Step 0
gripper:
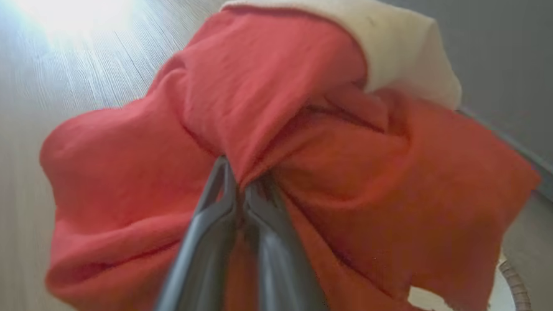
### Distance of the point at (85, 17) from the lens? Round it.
That's 95cm.

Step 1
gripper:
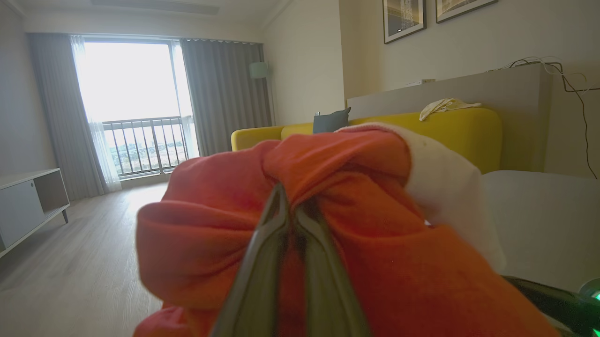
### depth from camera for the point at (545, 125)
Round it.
Maybe 114cm.

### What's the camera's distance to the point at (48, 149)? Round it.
It's about 234cm away.

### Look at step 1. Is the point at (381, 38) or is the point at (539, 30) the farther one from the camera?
The point at (381, 38) is more distant.

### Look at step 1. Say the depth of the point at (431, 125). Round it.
I'd say 128cm.

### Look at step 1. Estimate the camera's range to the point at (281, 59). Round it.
306cm, roughly.

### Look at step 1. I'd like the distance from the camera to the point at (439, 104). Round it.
Estimated at 132cm.

